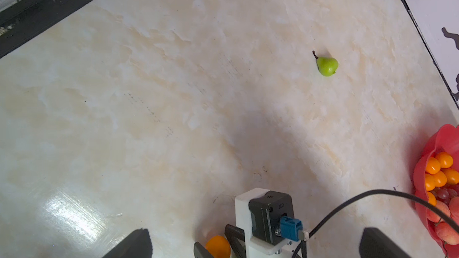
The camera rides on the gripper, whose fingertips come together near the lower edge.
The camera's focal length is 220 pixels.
<question>Could you estimate how far the orange ball at <218, 246> is from the fingertips of the gripper? A rough figure will do.</question>
<answer>21 centimeters</answer>
<question>Sideways move to line up with the green fruit at <326, 64>, please. A rough figure will do.</question>
<answer>Right by 12 centimeters</answer>
<question>From the fingertips, how far forward (along the gripper axis) is the green fruit at <326, 64>? A rough figure will do.</question>
<answer>29 centimeters</answer>
